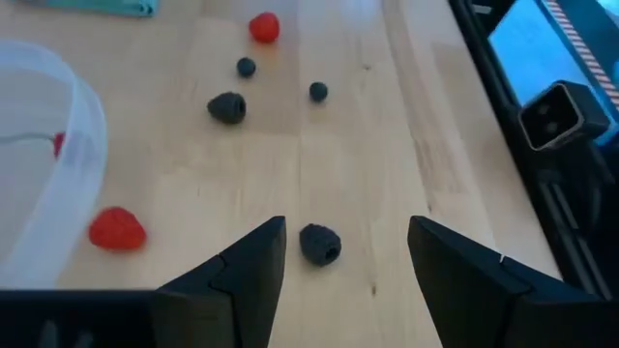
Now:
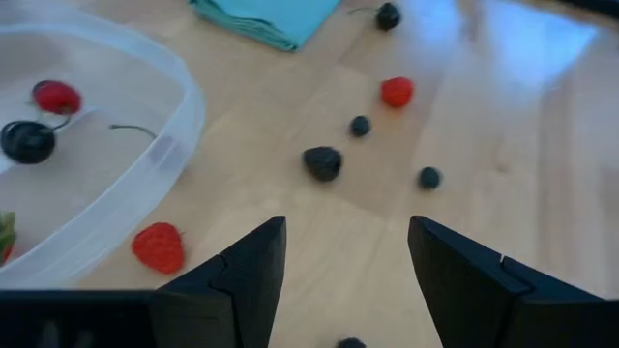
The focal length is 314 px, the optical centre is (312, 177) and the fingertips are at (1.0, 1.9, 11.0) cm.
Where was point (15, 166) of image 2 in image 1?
out of view
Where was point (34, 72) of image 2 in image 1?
out of view
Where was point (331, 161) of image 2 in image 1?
[235, 105]
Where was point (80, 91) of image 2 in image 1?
out of view
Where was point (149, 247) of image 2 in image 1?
[109, 233]
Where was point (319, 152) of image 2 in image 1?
[222, 99]
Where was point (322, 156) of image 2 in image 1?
[226, 102]
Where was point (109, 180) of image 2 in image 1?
[36, 190]
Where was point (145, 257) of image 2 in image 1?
[108, 242]
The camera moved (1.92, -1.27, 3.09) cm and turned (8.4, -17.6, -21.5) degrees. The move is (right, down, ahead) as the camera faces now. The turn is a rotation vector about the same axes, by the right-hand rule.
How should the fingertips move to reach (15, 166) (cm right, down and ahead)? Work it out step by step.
Same point in image 1: out of view, so can't triangulate
Depth ≈ 17.7 cm
Right of the camera ≈ -16.9 cm
Down from the camera ≈ -0.6 cm
From the fingertips = (right, down, depth) - fingertips = (-16.9, -0.6, 17.7) - (1.0, 1.9, 11.0) = (-17.9, -2.5, 6.7) cm
Between the fingers? no
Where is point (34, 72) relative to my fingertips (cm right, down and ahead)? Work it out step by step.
Same point in image 1: out of view, so can't triangulate
Depth ≈ 21.9 cm
Right of the camera ≈ -19.6 cm
Down from the camera ≈ -7.5 cm
From the fingertips = (right, down, depth) - fingertips = (-19.6, -7.5, 21.9) - (1.0, 1.9, 11.0) = (-20.6, -9.4, 10.9) cm
Between the fingers? no
